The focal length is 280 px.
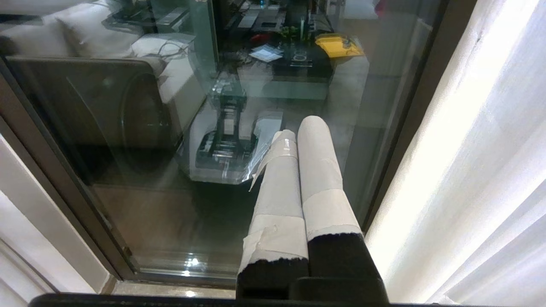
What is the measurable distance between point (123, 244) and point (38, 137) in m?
0.597

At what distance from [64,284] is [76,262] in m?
0.204

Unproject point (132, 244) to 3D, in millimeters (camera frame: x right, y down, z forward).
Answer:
(-619, 387, 1181)

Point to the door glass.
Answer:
[149, 128]

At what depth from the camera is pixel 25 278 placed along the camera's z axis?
1005 mm

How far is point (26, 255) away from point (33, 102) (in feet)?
2.145

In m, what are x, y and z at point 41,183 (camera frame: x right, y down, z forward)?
(-0.753, 0.090, 0.871)

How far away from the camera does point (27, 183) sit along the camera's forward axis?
0.833 metres

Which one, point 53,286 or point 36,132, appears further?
point 53,286

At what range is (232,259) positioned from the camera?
118.4cm

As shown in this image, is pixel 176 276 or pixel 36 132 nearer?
pixel 36 132

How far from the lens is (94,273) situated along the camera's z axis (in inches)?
45.94

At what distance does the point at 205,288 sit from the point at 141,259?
1.085 ft

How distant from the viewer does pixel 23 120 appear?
72.5 centimetres

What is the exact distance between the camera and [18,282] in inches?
38.59

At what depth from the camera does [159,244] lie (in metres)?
1.150

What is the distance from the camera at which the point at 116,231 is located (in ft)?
3.661

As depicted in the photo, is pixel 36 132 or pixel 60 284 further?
pixel 60 284
